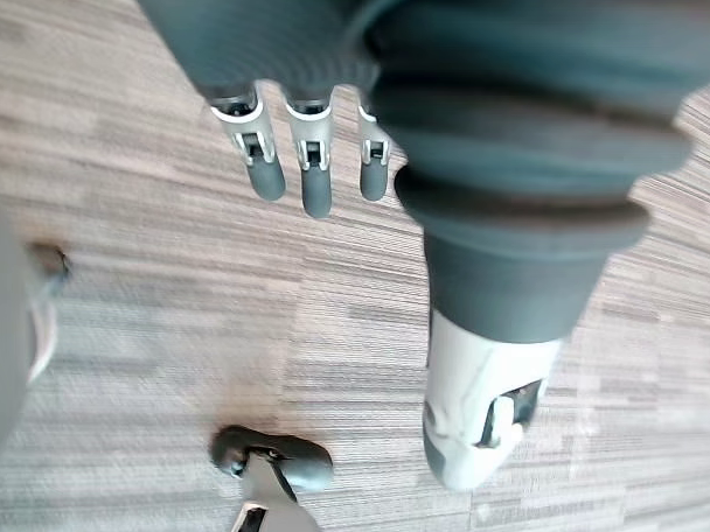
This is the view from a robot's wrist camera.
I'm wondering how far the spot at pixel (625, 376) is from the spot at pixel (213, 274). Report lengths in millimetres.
924

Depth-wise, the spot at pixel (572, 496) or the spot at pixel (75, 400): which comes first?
spot at pixel (75, 400)

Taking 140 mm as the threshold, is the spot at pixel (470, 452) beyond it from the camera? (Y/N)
N

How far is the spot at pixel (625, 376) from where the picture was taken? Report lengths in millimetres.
807

